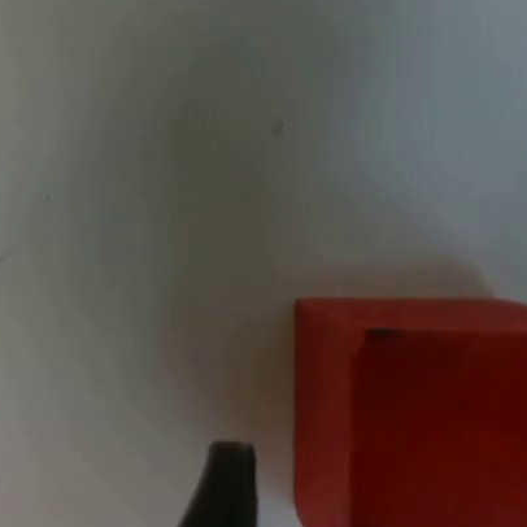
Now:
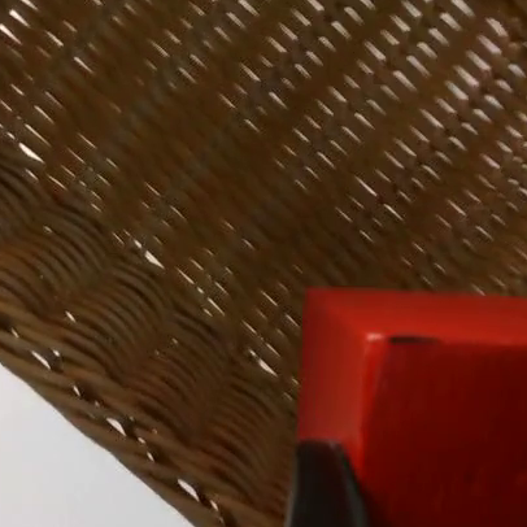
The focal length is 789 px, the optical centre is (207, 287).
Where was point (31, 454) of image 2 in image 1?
out of view
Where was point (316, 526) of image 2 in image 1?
on the gripper
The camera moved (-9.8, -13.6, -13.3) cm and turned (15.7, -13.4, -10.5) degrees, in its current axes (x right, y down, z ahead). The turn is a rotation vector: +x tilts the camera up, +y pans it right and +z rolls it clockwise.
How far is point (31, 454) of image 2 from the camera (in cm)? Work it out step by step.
Match in image 1: out of view, so can't triangulate
Estimated depth ≈ 35.6 cm
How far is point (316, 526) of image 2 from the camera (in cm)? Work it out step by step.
Match in image 1: it moves with the camera, so can't triangulate
Estimated depth ≈ 9.2 cm
